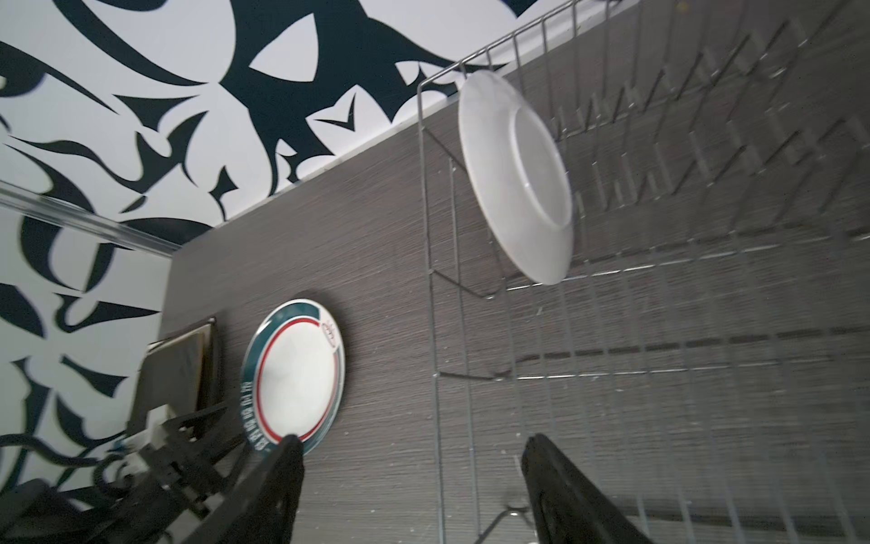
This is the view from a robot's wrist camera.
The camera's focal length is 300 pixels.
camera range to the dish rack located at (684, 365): 24.6 cm
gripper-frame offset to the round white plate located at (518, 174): Right 7.5 cm, up 5.0 cm and forward 15.9 cm
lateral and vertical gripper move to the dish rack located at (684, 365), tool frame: Right 22.0 cm and down 8.4 cm
